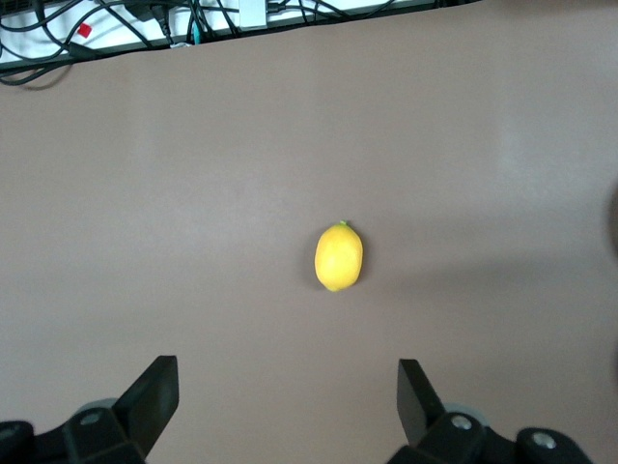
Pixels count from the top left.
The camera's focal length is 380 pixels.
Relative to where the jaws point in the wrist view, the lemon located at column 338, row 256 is 0.8 centimeters up.
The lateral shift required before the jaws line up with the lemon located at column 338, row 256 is 4.4 centimeters to the right.
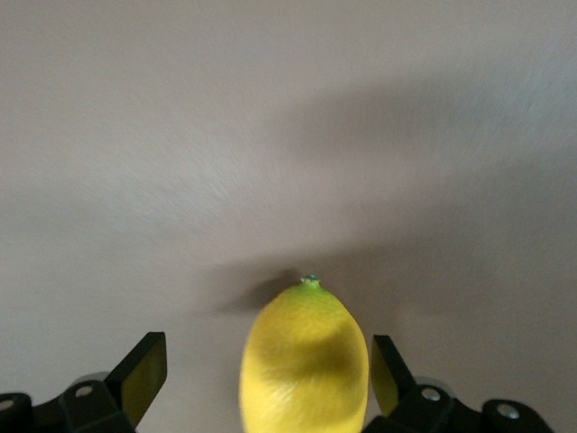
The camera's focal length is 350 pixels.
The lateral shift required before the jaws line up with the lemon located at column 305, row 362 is 1.6 centimeters to the right.
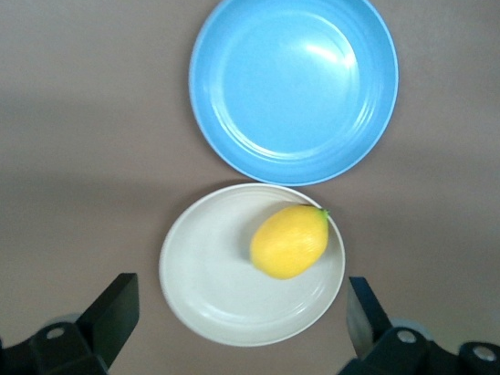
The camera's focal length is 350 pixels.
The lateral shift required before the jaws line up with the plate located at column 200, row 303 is 6.2 centimeters to the left.
